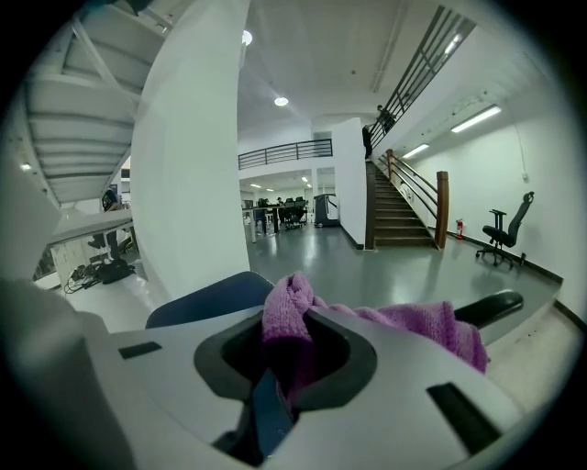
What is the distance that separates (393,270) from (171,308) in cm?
174.3

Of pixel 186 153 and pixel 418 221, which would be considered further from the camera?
pixel 418 221

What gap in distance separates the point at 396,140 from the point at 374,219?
2657 millimetres

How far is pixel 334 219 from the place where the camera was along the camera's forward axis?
3911 millimetres

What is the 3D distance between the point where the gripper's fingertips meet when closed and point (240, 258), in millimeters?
356

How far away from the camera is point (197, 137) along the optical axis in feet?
0.866

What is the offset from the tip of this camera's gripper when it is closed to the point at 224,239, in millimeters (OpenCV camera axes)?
(-182, -48, 264)

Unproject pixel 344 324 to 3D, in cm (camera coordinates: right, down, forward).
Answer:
(3.1, 5.1, 7.0)

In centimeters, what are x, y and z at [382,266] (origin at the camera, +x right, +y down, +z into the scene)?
(106.1, 33.9, 140.1)

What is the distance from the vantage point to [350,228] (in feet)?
8.364

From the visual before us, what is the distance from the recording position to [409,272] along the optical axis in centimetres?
118.1

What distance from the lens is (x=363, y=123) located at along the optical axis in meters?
4.038

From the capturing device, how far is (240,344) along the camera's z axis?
0.207 ft

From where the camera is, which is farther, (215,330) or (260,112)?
(260,112)

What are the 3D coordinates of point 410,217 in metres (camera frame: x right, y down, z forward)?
(2.339, -0.393, 2.190)

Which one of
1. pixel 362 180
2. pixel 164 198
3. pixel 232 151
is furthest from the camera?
pixel 362 180

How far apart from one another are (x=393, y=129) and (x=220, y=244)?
4.356 m

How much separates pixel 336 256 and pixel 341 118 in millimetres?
5556

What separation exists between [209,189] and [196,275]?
0.221m

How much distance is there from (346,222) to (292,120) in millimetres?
4780

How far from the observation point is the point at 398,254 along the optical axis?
1.624 metres

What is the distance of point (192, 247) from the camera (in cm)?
28.5

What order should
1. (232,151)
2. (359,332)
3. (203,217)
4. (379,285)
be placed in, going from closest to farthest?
(359,332) < (203,217) < (232,151) < (379,285)

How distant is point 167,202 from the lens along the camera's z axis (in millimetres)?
233

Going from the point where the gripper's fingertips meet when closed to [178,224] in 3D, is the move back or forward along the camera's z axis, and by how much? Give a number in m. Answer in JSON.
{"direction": "forward", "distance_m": 0.151}

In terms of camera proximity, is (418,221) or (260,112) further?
(260,112)

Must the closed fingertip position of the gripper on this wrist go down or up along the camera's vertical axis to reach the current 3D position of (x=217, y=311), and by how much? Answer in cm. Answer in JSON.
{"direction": "down", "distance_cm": 10.2}
